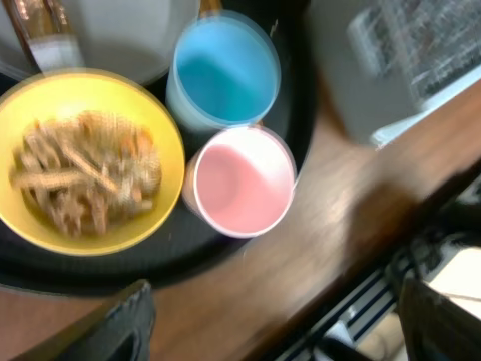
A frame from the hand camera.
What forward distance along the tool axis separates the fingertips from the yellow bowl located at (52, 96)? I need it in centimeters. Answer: Roughly 15.3 centimeters.
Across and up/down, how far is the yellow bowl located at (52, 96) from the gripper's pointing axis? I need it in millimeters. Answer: 155 millimeters to the left; 27 millimeters up.
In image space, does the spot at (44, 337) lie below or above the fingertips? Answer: Below.
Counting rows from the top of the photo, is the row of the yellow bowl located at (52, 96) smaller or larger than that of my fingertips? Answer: Smaller.
